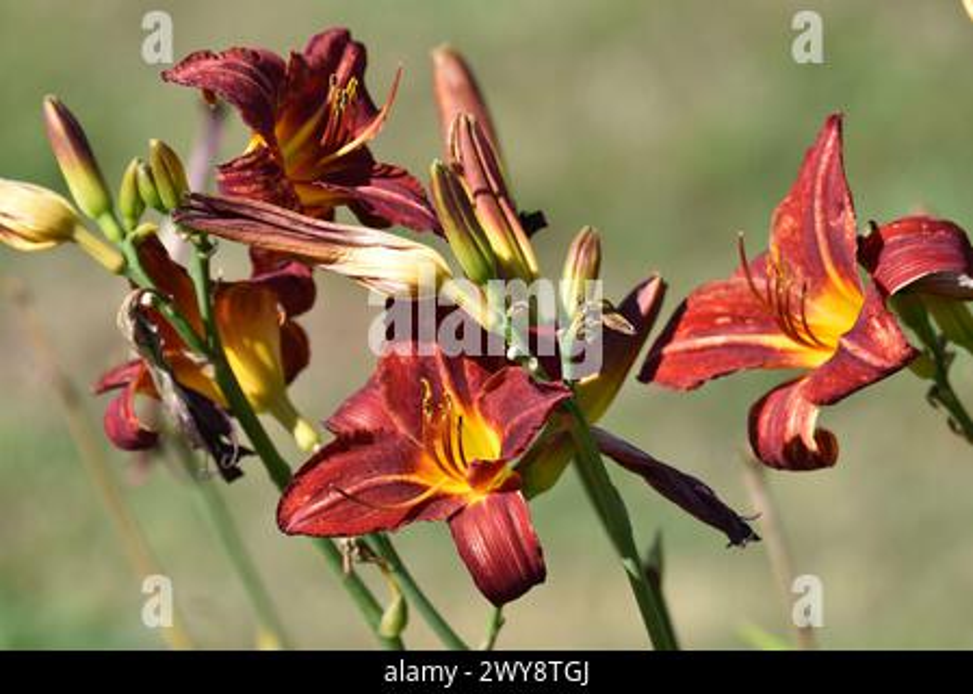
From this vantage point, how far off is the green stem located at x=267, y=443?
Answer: ~90.2 centimetres
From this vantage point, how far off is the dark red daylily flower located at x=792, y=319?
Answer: ~91.9 centimetres
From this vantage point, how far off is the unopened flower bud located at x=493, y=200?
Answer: ~89.0 centimetres
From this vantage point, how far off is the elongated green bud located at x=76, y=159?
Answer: ~93.5 centimetres
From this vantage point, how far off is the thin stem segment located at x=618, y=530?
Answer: ~86.4 centimetres
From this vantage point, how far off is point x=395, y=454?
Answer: ~89.2 centimetres
